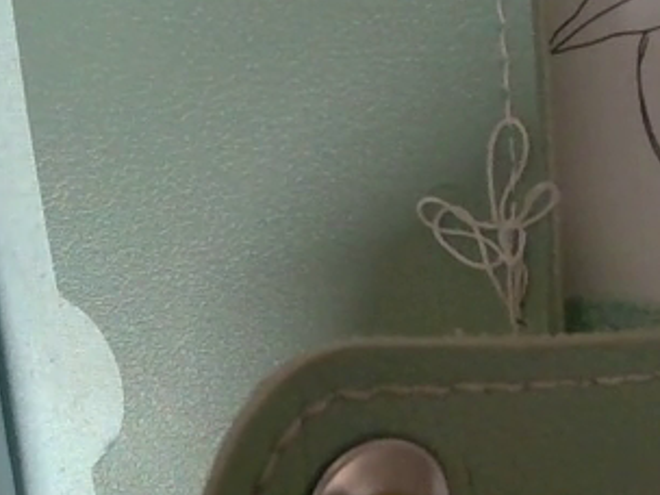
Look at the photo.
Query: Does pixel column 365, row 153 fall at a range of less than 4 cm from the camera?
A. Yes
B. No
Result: B
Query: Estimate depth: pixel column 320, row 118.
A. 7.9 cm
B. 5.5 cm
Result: A
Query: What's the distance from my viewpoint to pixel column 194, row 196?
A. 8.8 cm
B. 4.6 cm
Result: A
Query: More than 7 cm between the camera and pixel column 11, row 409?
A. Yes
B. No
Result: A
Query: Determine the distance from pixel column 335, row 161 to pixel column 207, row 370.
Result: 2.8 cm
